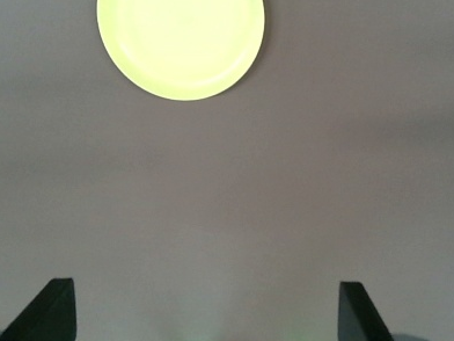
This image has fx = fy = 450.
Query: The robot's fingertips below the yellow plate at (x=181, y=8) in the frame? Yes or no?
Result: Yes.
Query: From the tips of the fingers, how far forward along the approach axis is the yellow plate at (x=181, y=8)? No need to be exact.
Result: Roughly 36cm.
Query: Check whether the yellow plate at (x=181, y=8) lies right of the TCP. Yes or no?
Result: No.
